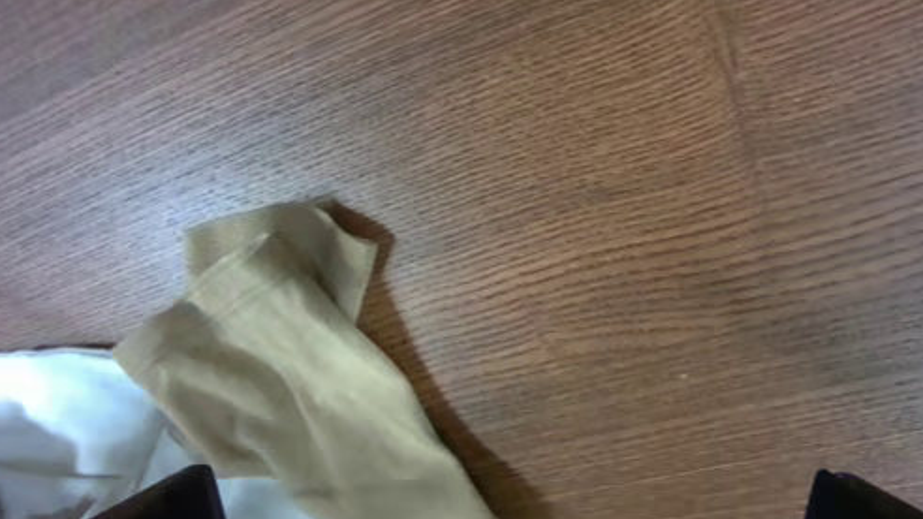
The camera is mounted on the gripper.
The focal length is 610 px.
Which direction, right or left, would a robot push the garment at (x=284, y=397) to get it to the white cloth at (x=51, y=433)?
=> left
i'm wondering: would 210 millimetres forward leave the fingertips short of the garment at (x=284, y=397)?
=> No.
